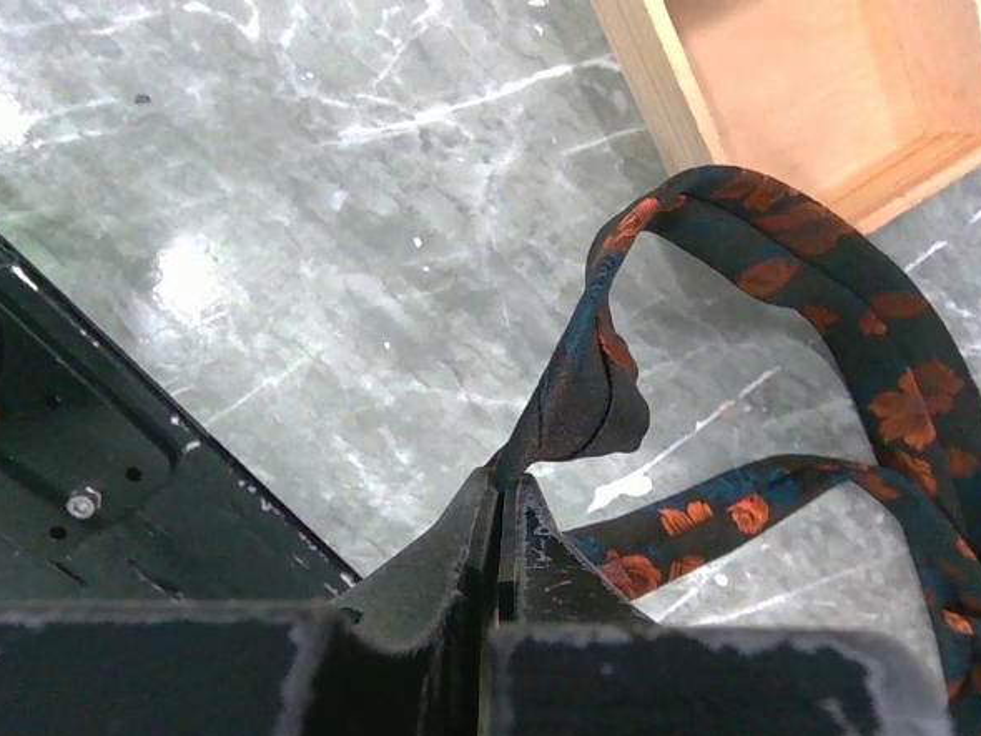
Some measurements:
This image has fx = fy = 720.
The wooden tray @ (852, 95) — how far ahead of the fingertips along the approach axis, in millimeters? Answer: Roughly 212 millimeters
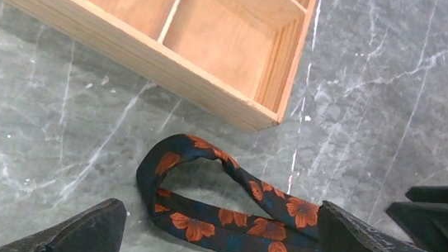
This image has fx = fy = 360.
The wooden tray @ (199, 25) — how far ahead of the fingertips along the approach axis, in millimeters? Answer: Roughly 210 millimeters
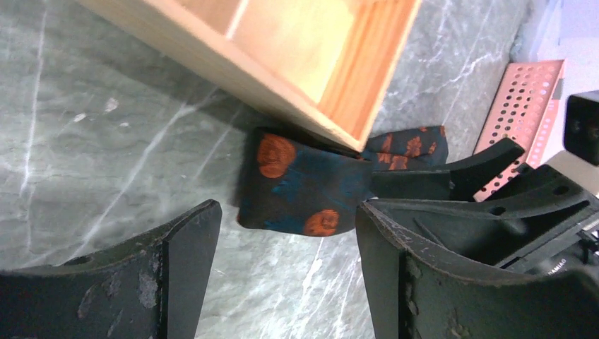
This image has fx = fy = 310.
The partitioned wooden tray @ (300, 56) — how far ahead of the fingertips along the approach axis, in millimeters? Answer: Roughly 104 millimeters
